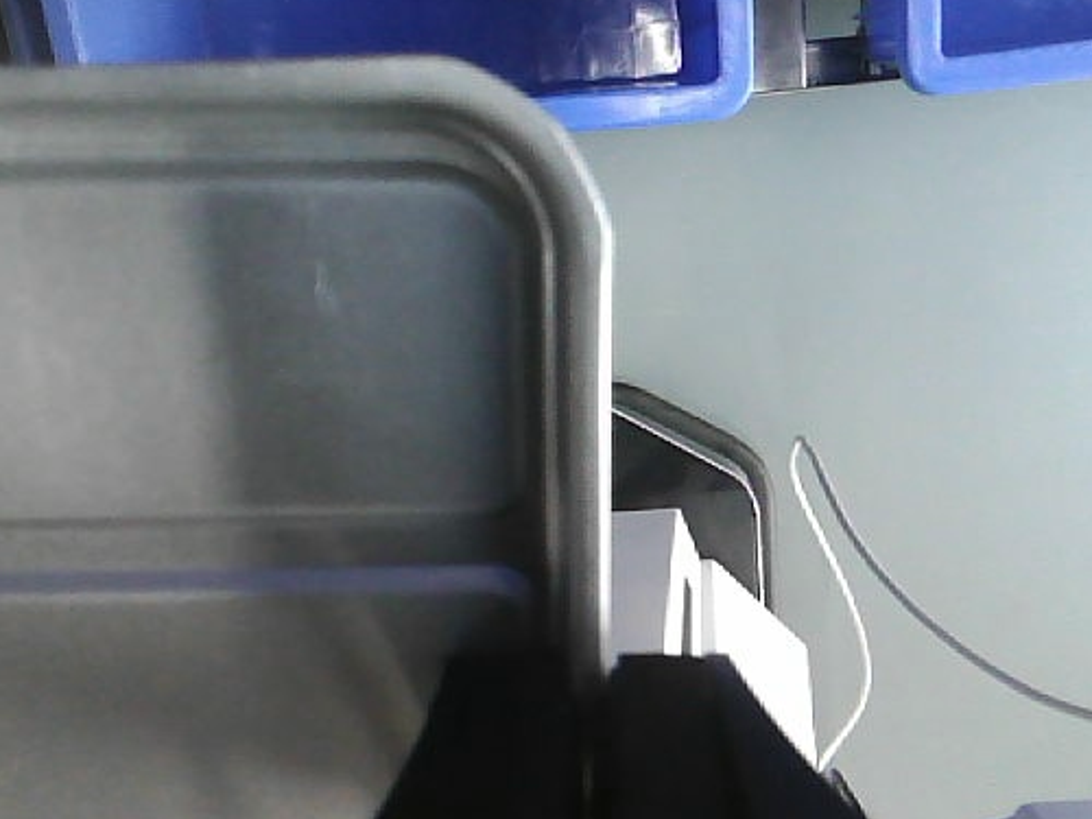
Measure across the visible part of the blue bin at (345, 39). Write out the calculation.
Physical span ≈ 33.8 cm
Opposite edges: (51, 39), (752, 39)
Span in the image = 752 - 51 = 701 px
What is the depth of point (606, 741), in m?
0.104
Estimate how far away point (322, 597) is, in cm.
11.3
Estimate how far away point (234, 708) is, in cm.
12.0
